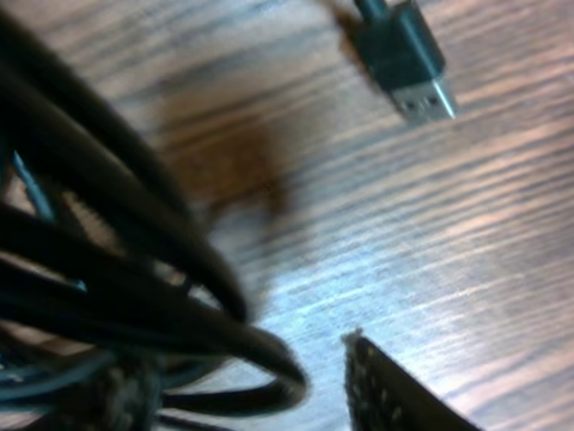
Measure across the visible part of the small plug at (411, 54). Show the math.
True span ≈ 1.7 cm
Opposite edges: (372, 75), (435, 43)
Span in pixels = sqrt((435 - 372)^2 + (75 - 43)^2) = 71 px
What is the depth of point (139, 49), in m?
0.095
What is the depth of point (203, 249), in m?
0.112
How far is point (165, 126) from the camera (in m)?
0.102
